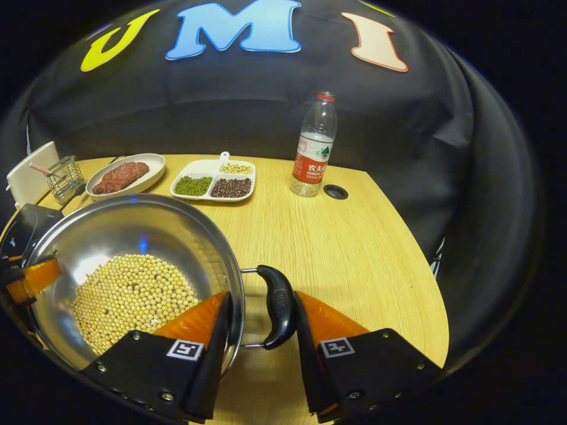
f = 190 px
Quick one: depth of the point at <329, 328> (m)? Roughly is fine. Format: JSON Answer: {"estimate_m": 0.09}
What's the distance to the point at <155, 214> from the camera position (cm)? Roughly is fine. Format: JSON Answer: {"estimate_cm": 19}
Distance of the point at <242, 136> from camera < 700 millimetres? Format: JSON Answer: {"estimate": true}
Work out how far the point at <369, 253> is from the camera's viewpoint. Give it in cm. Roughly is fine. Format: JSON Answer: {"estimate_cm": 26}
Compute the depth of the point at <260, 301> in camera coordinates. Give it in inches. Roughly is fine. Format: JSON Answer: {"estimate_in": 7}
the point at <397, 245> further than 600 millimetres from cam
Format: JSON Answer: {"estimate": false}
